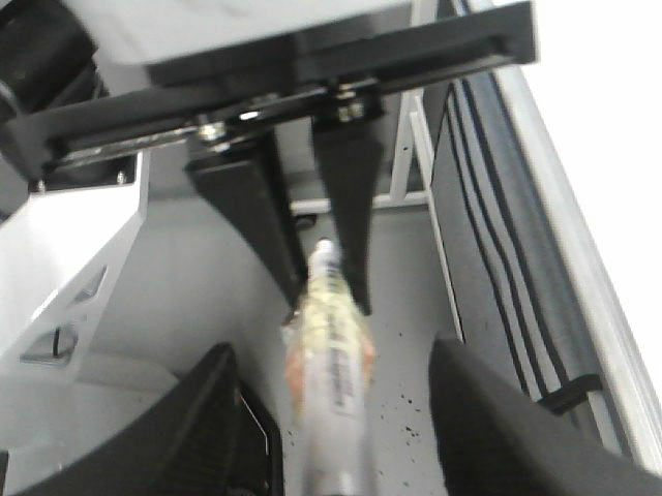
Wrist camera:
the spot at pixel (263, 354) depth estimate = 1.14 meters
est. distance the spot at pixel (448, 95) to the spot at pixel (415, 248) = 0.64 meters
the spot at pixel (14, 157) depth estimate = 0.16 meters
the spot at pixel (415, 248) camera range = 1.24 meters
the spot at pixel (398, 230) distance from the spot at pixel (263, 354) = 0.45 meters
